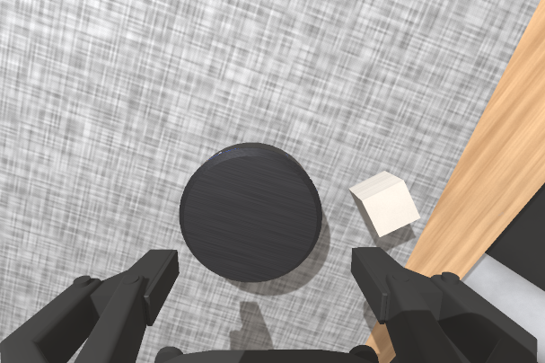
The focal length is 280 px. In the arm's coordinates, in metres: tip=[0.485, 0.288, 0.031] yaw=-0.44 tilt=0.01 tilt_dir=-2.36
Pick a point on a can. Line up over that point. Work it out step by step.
Can: pixel (250, 213)
Spot straight below the gripper: (264, 215)
Gap right in the picture: about -0.007 m
Gap up in the picture: about 0.001 m
Picture right, in the arm's axes = (cos(yaw), sin(yaw)) = (cos(-0.44), sin(-0.44)) = (0.905, -0.426)
Picture up, in the arm's axes = (-sin(yaw), cos(yaw)) = (0.426, 0.905)
Move = gap right * picture right + gap up * picture up = -0.007 * (0.905, -0.426) + 0.001 * (0.426, 0.905) = (-0.006, 0.004) m
New position = tip + move = (0.485, 0.288) + (-0.006, 0.004) = (0.479, 0.292) m
Distance to move = sqrt((-0.006)^2 + 0.004^2) = 0.007 m
Lined up before the move (within 0.02 m)? 0.007 < 0.02, so yes
